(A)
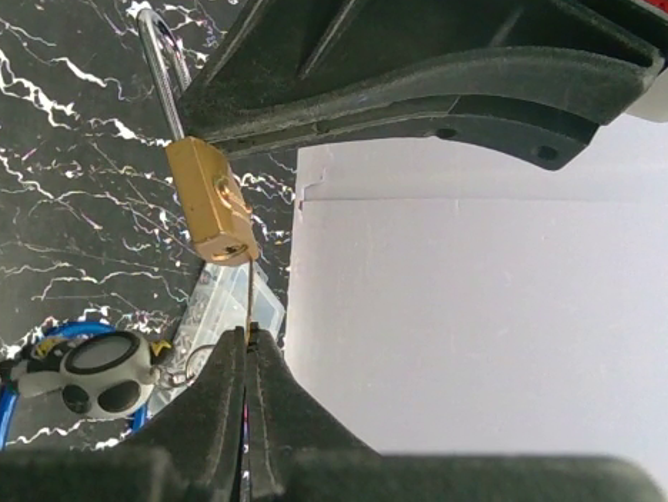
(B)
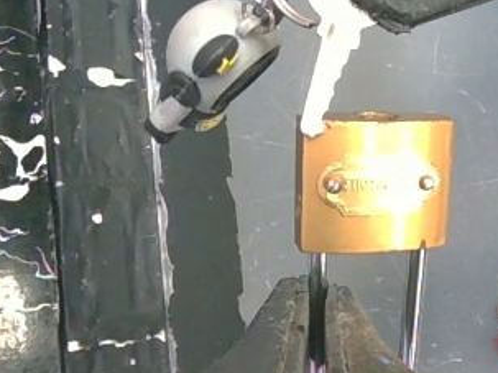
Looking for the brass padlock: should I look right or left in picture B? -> right
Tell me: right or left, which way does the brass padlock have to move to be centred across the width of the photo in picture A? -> right
